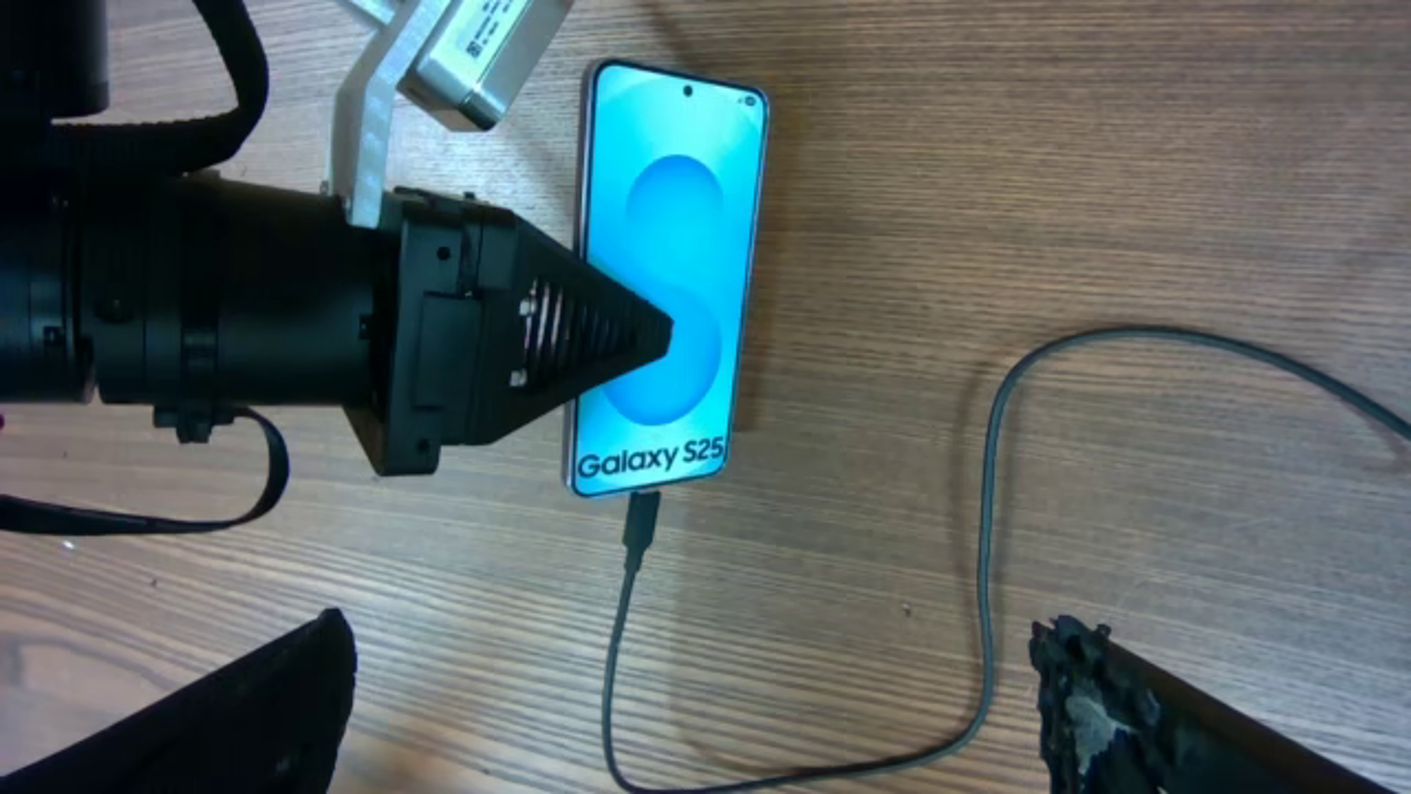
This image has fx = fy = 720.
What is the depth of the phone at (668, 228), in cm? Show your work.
True size ≈ 14.4 cm
Opposite edges: (652, 486), (678, 74)
Apparent size = √((678 − 652)² + (486 − 74)²) = 413 px
Depth = focal length × true size ÷ apparent size = 720 × 14.4 ÷ 413 = 25.1 cm
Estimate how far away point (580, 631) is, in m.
0.35
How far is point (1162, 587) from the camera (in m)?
0.27
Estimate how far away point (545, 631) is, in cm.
35.6
